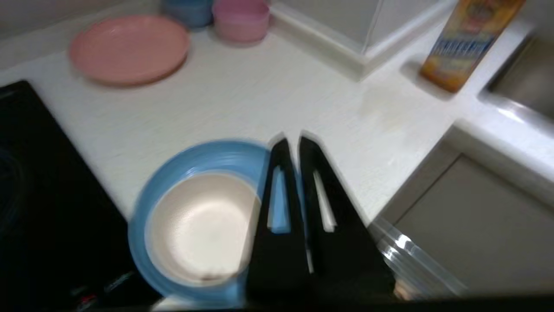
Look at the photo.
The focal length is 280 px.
Is the surface at (350, 178) more in the foreground than the light-blue shallow plate @ (149, 203)? Answer in JSON.
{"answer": false}
Is the surface at (251, 196) more in the foreground than the surface at (531, 281)? Answer in JSON.
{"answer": true}
Is the surface at (366, 210) more in the foreground than the surface at (535, 282)? Answer in JSON.
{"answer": true}
What's the camera's distance to the surface at (221, 145)? (Unit: m) Answer in JSON.
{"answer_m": 0.367}
How much distance separates the camera from the surface at (136, 181)? (Unit: m) Answer in JSON.
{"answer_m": 0.354}
Not the pixel distance, the real one: how far is the surface at (350, 178) from the surface at (535, 282)? (Unit: m) Answer in JSON.
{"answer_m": 0.511}
Estimate the real-world distance between the light-blue shallow plate @ (149, 203) and the surface at (221, 145). (Unit: m) Answer in JSON.
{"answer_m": 0.111}
